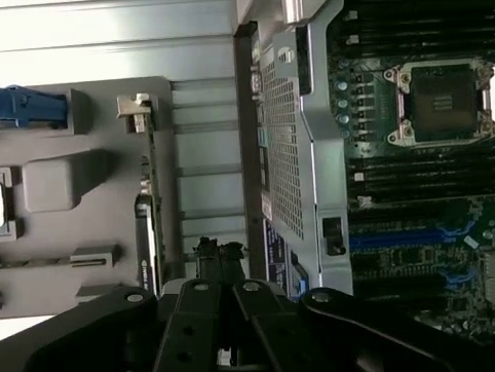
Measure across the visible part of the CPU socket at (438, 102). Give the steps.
Actual size ≈ 8.2 cm
Edge pixels: (397, 105), (489, 100)
Apparent size = √((489 − 397)² + (105 − 100)²) = 92 px
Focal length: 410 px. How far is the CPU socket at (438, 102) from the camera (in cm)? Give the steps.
Distance = focal length × actual size ÷ apparent size = 410 × 8.2 ÷ 92 = 36.5 cm
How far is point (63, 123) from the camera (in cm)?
32.3
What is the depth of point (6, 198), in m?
0.354
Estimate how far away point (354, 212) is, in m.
0.354
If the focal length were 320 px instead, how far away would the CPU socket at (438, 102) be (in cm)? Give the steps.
Distance = focal length × actual size ÷ apparent size = 320 × 8.2 ÷ 92 = 28.5 cm
